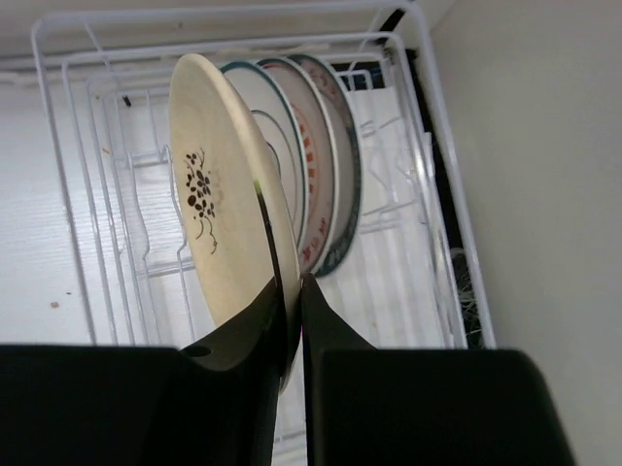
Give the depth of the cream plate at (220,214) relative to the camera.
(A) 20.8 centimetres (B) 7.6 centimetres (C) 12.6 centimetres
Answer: (A) 20.8 centimetres
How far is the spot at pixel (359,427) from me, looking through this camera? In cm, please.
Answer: 3.0 centimetres.
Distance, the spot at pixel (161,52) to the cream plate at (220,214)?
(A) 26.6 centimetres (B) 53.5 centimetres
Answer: (A) 26.6 centimetres
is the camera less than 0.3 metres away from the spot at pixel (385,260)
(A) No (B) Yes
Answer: (A) No
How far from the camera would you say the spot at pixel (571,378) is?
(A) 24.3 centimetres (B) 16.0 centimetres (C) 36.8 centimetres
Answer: (C) 36.8 centimetres
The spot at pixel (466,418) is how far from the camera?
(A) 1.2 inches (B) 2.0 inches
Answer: (A) 1.2 inches
